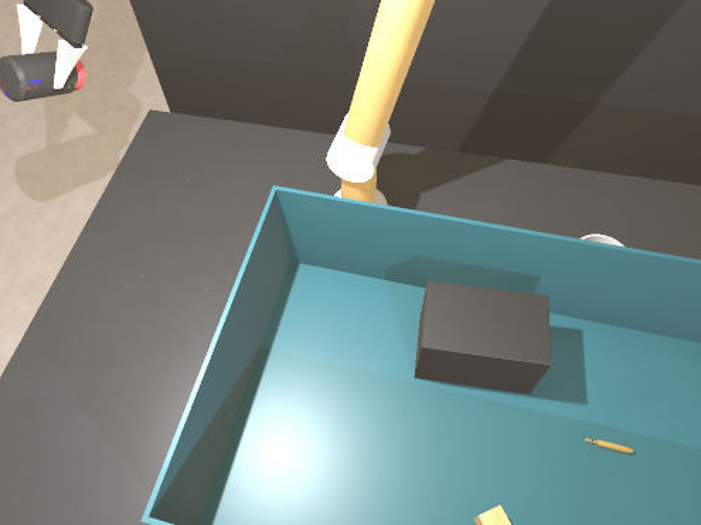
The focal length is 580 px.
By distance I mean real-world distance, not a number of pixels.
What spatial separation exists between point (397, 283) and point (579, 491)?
34.1cm

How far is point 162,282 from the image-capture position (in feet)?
2.767

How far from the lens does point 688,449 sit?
0.712 m

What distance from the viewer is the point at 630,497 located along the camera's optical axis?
0.683 meters

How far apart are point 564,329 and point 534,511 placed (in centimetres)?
24.2

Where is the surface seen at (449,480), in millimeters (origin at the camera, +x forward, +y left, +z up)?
(693, -116, -257)

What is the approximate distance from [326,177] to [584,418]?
51.1cm

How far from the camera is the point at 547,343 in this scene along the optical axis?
0.678 meters

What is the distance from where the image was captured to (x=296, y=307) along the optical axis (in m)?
0.816

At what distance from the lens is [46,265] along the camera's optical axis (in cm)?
189.8

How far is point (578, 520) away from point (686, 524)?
116mm

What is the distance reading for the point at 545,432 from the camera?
72.3 centimetres

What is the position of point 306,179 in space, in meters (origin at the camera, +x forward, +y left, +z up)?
(0.945, 0.073, 0.137)

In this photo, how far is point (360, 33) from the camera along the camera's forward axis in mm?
902

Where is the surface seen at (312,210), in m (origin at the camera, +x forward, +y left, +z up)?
(0.735, 0.049, 0.067)

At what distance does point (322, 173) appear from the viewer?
0.951 m
